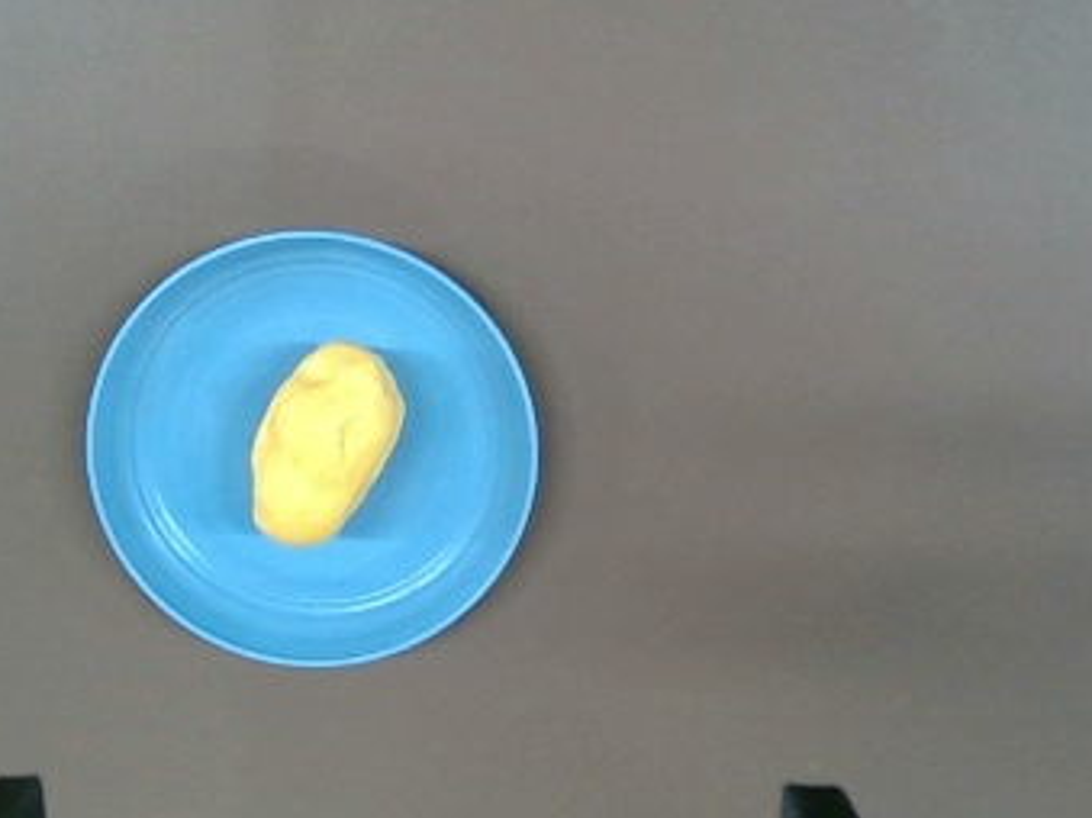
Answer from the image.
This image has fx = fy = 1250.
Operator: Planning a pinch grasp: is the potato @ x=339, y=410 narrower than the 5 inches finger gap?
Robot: Yes
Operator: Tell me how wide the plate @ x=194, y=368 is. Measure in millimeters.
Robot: 200 millimeters
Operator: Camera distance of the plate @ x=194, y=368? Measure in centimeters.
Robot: 56.3 centimeters
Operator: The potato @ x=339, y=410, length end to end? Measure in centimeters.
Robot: 8.7 centimeters
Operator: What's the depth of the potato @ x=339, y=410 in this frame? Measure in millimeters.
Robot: 513 millimeters
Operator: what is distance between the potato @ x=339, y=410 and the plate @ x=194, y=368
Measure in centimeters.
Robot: 8.9 centimeters
